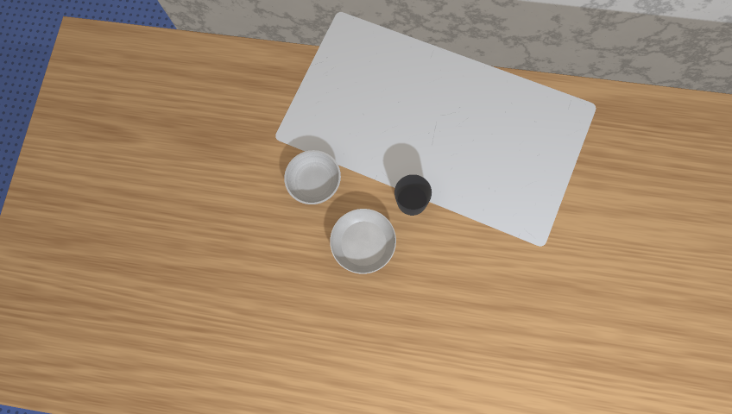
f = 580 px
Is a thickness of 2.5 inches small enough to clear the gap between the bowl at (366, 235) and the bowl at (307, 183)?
No
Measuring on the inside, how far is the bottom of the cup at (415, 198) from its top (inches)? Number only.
2.0
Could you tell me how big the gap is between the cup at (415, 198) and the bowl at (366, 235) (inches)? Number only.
1.1
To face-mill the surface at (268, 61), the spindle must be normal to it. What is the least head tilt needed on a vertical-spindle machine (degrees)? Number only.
0
